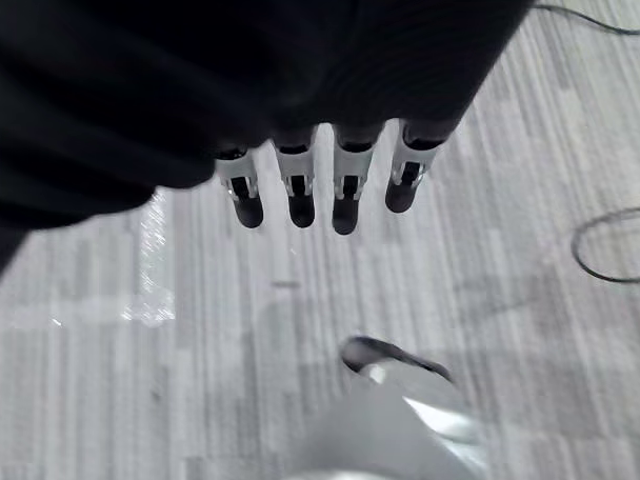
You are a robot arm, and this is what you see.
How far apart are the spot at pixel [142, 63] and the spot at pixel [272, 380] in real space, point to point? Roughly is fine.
61 centimetres
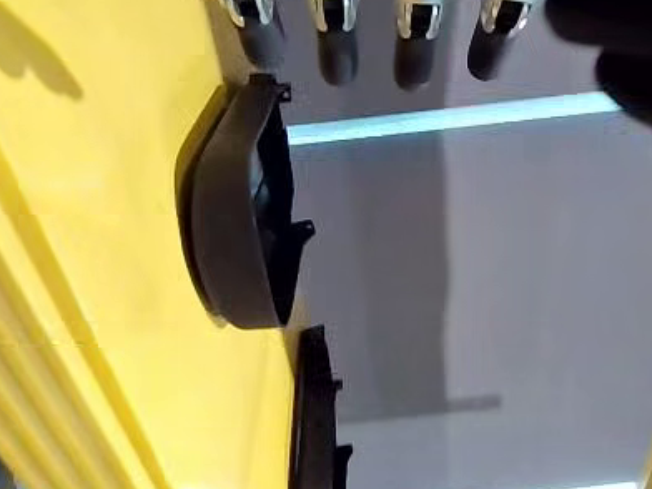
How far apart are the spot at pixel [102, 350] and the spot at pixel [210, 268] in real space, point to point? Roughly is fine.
11 centimetres
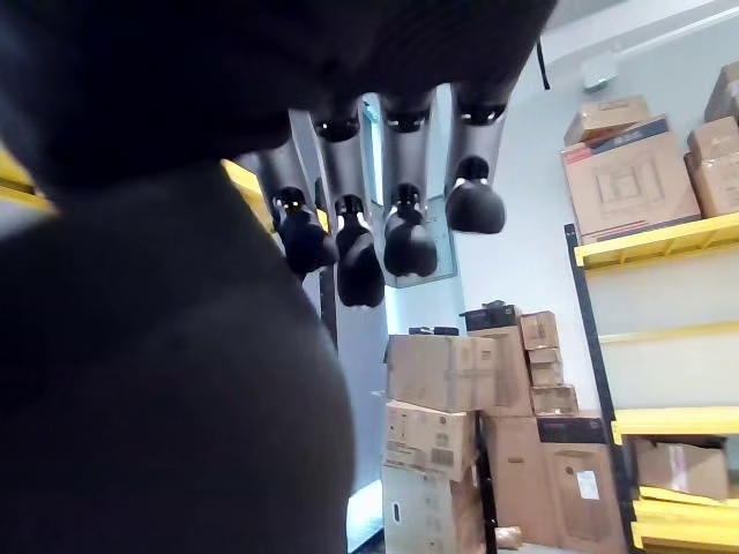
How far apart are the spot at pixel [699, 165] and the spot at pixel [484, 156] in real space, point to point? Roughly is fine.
124 centimetres
